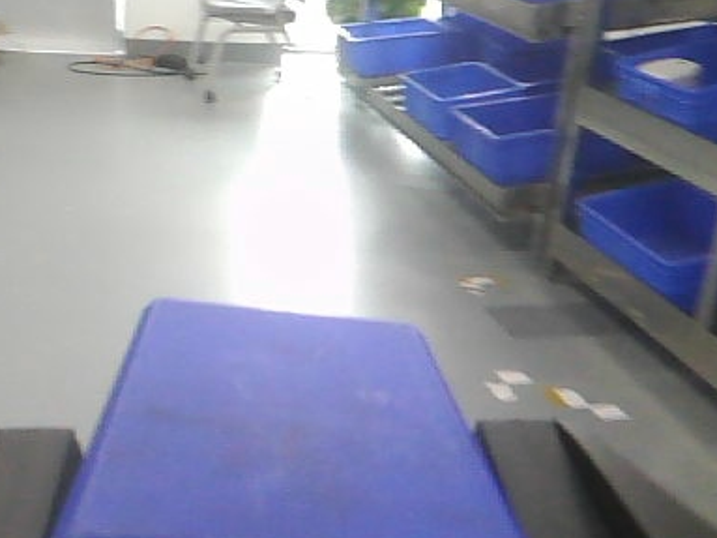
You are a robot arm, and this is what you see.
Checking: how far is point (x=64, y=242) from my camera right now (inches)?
101.8 inches

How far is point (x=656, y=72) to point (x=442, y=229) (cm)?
90.9 centimeters

